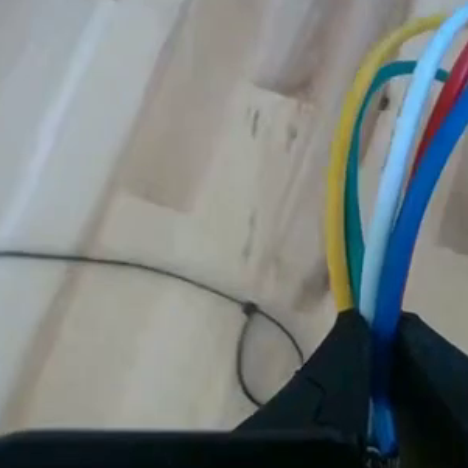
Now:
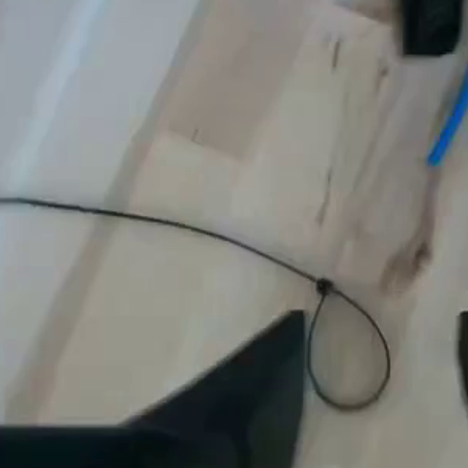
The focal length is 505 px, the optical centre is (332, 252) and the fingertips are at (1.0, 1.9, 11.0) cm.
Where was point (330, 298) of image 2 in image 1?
[255, 318]
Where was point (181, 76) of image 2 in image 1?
[134, 147]
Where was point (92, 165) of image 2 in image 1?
[64, 221]
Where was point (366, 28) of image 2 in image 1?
[278, 102]
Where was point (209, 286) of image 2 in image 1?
[157, 313]
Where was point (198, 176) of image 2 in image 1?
[148, 225]
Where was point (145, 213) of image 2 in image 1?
[106, 257]
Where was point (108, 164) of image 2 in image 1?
[77, 219]
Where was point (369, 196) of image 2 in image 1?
[284, 233]
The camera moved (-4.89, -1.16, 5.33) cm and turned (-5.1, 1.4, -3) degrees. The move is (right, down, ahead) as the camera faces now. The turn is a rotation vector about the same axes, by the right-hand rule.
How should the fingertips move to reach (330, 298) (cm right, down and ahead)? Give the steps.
Same point in image 1: (255, 318)
Lens distortion: small
Without the rotation = (255, 318) rotated by (5.1, -1.4, 3) degrees = (241, 268)
Parallax in x = 241 − 330 = -89 px
Pixels from centre = 241 − 332 = -91 px
Depth = (focal length × move right − pixels from centre × move ahead) / parallax = (505 × (-4.89) − (-91) × 5.33) / (-89) = (-2469.45 − (-485.03)) / (-89) = -1984.42 / (-89) = 22.3 cm
Right of the camera = (x − centre x) × depth / focal length = (330 − 332) × 22.3 / 505 = -0.1 cm
Down from the camera = (y − centre y) × depth / focal length = (298 − 252) × 22.3 / 505 = 2.0 cm
From the fingertips = (right, down, depth) − fingertips = (-0.1, 2.0, 22.3) − (1.0, 1.9, 11.0) = (-1.1, 0.1, 11.3) cm
Would the fingertips close on that exact spot? no
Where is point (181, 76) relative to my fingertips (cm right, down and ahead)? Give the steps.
Same point in image 1: (134, 147)
Lens distortion: small
Without the rotation = (134, 147) rotated by (5.1, -1.4, 3) degrees = (122, 87)
Parallax in x = 122 − 181 = -59 px
Pixels from centre = 122 − 332 = -210 px
Depth = (focal length × move right − pixels from centre × move ahead) / parallax = (505 × (-4.89) − (-210) × 5.33) / (-59) = (-2469.45 − (-1119.3)) / (-59) = -1350.15 / (-59) = 22.9 cm
Right of the camera = (x − centre x) × depth / focal length = (181 − 332) × 22.9 / 505 = -6.8 cm
Down from the camera = (y − centre y) × depth / focal length = (76 − 252) × 22.9 / 505 = -8.0 cm
From the fingertips = (right, down, depth) − fingertips = (-6.8, -8.0, 22.9) − (1.0, 1.9, 11.0) = (-7.8, -9.9, 11.9) cm
Would the fingertips close on that exact spot? no
